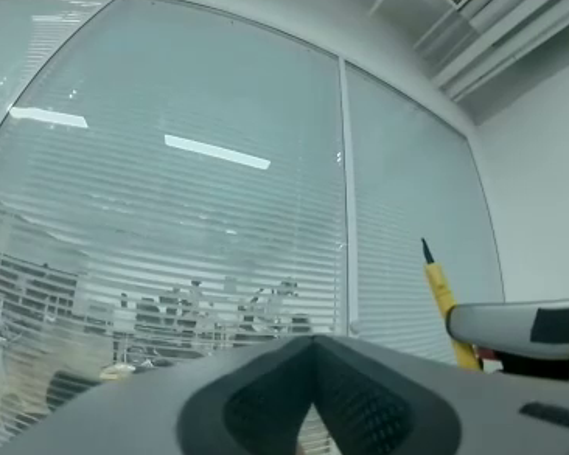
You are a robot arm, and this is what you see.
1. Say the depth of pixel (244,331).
Roughly 19.6 inches from the viewpoint.
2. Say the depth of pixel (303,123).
Roughly 28.7 inches from the viewpoint.
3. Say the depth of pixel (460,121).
Roughly 48.9 inches from the viewpoint.
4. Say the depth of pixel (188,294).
Roughly 19.0 inches from the viewpoint.
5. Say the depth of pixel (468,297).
Roughly 30.5 inches from the viewpoint.
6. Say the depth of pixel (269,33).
Roughly 32.6 inches from the viewpoint.
